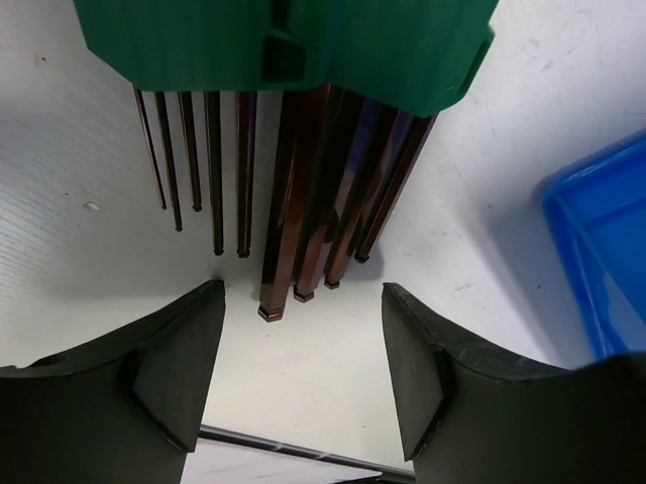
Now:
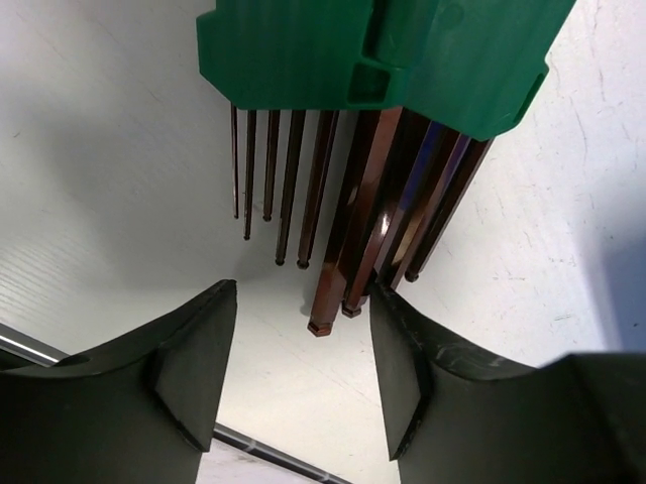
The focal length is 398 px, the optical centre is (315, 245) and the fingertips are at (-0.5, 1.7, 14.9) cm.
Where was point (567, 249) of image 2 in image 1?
[447, 222]
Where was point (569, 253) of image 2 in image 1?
[450, 226]
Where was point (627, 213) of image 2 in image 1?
[499, 180]
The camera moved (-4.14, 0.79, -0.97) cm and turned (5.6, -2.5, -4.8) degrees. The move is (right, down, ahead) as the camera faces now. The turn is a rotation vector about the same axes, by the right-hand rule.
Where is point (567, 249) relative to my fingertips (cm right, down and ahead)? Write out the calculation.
Same point in image 1: (447, 222)
Lens distortion: small
Without the rotation = (447, 222) rotated by (-5.6, 2.5, 4.8) degrees = (466, 273)
Disparity in x = 466 - 567 = -101 px
Pixels from centre = 466 - 315 = 151 px
Depth = (focal length · move right - pixels from centre · move ahead) / disparity = (398 · (-4.14) - 151 · (-0.97)) / (-101) = (-1647.72 - (-146.47)) / (-101) = -1501.25 / (-101) = 14.9 cm
Right of the camera ≈ 9.6 cm
Down from the camera ≈ 0.1 cm
Offset = (right, down, depth) - fingertips = (9.6, 0.1, 14.9) - (-0.5, 1.7, 14.9) = (10.1, -1.6, 0.0) cm
Would closing now pinch that exact spot? no
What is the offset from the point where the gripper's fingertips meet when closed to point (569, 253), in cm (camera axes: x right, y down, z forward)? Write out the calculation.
Same point in image 1: (450, 226)
Lens distortion: small
Without the rotation = (450, 226) rotated by (-5.6, 2.5, 4.8) degrees = (469, 277)
Disparity in x = 469 - 569 = -100 px
Pixels from centre = 469 - 315 = 154 px
Depth = (focal length · move right - pixels from centre · move ahead) / disparity = (398 · (-4.14) - 154 · (-0.97)) / (-100) = (-1647.72 - (-149.38)) / (-100) = -1498.34 / (-100) = 15.0 cm
Right of the camera = (x - centre x) · depth / focal length = (569 - 315) · 15.0 / 398 = 9.6 cm
Down from the camera = (y - centre y) · depth / focal length = (253 - 245) · 15.0 / 398 = 0.3 cm
Offset = (right, down, depth) - fingertips = (9.6, 0.3, 15.0) - (-0.5, 1.7, 14.9) = (10.1, -1.4, 0.1) cm
Would closing now pinch that exact spot? no
